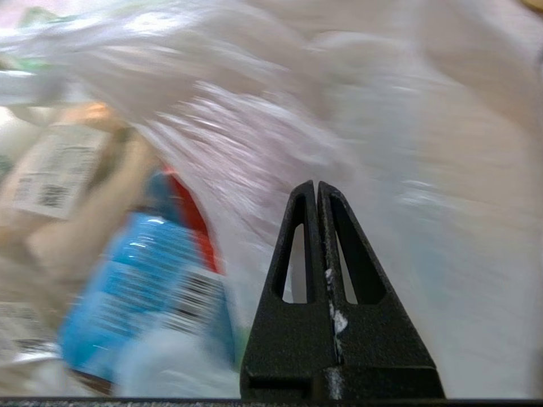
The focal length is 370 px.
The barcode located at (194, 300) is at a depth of 155 mm.
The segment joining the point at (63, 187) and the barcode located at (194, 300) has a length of 128 mm.
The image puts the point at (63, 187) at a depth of 227 mm.
